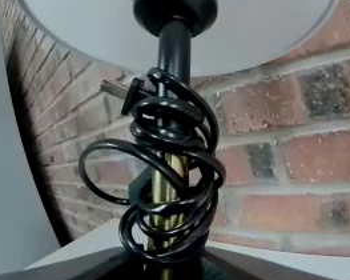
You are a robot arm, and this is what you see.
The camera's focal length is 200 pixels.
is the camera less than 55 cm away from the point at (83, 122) yes
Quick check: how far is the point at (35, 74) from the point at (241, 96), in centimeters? 64.9
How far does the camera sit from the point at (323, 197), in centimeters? 16.8
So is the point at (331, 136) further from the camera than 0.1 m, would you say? yes
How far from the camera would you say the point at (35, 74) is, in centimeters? 55.1
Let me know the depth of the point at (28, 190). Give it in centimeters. 59.1
